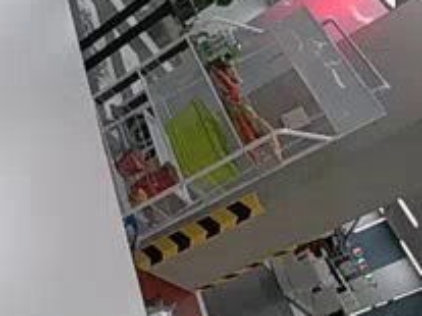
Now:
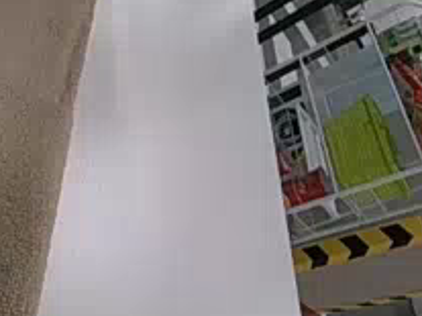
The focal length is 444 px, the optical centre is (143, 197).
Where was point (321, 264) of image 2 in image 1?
[185, 246]
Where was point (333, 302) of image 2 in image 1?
[203, 280]
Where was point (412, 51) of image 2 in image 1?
[224, 58]
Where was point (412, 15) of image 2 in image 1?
[219, 29]
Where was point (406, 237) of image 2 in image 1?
[247, 211]
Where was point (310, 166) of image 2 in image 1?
[161, 162]
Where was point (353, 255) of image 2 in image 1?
[210, 234]
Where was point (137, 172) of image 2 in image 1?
out of view
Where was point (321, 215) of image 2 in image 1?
[175, 202]
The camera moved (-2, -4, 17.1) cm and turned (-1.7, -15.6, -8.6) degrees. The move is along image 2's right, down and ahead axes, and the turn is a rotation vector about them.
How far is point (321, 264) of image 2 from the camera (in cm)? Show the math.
Same point in image 1: (185, 246)
Lens distortion: small
Without the rotation = (185, 246) rotated by (1.7, 15.6, 8.6) degrees = (305, 251)
Disparity in x = 305 − 321 = -16 px
Pixels from centre = 305 − 143 = 162 px
Depth = (focal length × move right − pixels from centre × move ahead) / disparity = (444 × (-2) − 162 × 17.1) / (-16) = (-888 − 2770.2) / (-16) = -3658.2 / (-16) = 228.6 cm
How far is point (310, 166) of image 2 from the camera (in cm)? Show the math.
Same point in image 1: (161, 162)
Lens distortion: small
Without the rotation = (161, 162) rotated by (1.7, 15.6, 8.6) degrees = (293, 159)
Disparity in x = 293 − 310 = -17 px
Pixels from centre = 293 − 143 = 150 px
Depth = (focal length × move right − pixels from centre × move ahead) / disparity = (444 × (-2) − 150 × 17.1) / (-17) = (-888 − 2565) / (-17) = -3453 / (-17) = 203.1 cm
